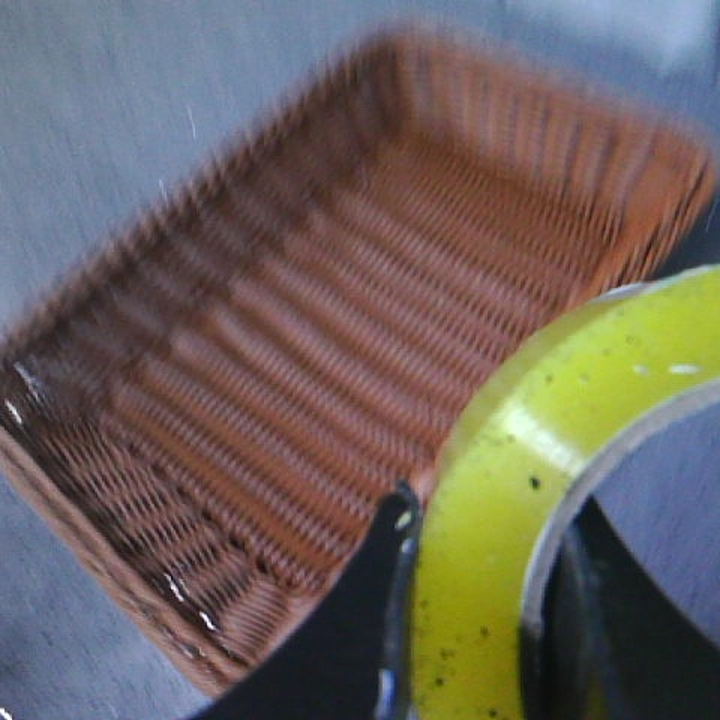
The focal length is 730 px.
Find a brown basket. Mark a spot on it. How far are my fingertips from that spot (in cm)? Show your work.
Where the fingertips would meet: pixel (466, 543), depth ≈ 11.7 cm
Brown basket: pixel (207, 408), depth ≈ 39.7 cm
Ahead = object depth − fingertip depth = 39.7 − 11.7 = 28.0 cm
Right of the fingertips ≈ -13.8 cm
Down from the fingertips ≈ 0.3 cm
Straight-line distance = √(ahead² + right² + down²) = √(28.0² + (-13.8)² + 0.3²) = 31.2 cm
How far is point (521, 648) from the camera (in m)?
0.084
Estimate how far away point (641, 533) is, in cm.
34.8
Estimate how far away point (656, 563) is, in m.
0.340
